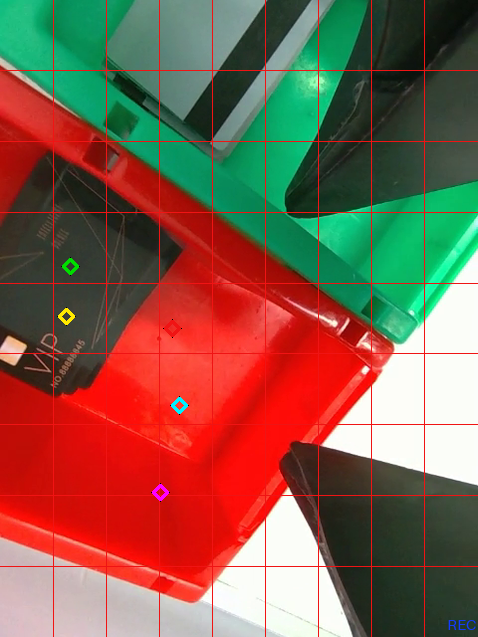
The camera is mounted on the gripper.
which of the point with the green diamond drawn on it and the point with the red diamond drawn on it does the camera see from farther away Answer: point with the red diamond drawn on it
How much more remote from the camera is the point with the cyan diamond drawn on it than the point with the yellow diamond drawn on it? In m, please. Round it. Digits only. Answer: 0.04
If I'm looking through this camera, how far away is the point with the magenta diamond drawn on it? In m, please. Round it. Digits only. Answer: 0.20
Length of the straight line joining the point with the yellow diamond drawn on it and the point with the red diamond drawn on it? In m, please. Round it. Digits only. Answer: 0.05
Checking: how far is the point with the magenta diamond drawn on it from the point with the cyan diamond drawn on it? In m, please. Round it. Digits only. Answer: 0.04
